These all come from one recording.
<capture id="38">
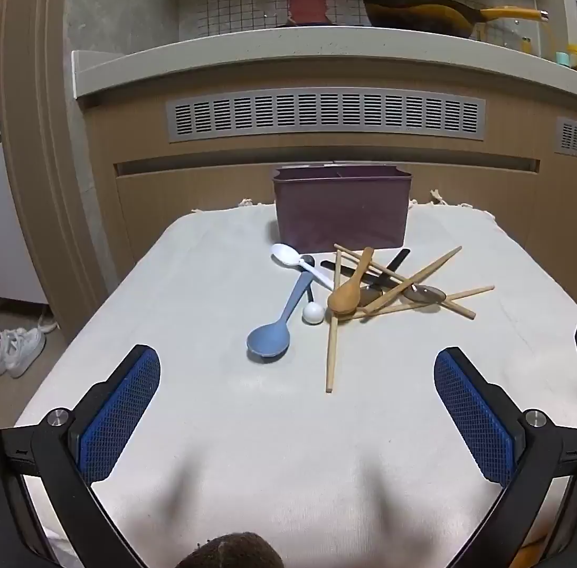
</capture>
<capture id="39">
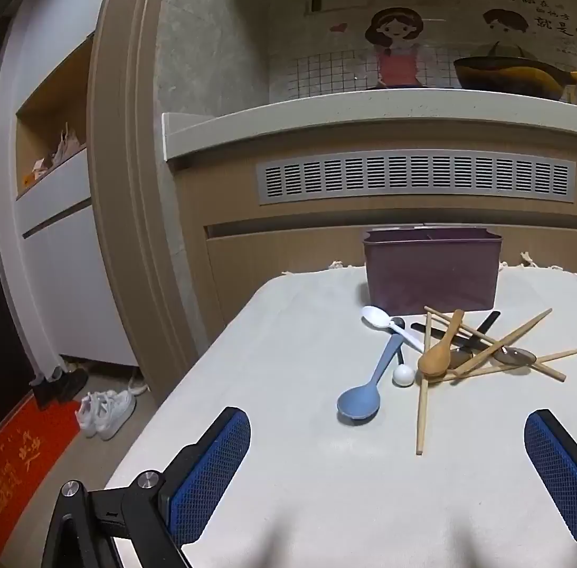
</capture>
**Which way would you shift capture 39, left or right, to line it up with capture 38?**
left

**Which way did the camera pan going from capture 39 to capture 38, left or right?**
right

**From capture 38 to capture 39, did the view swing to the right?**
no

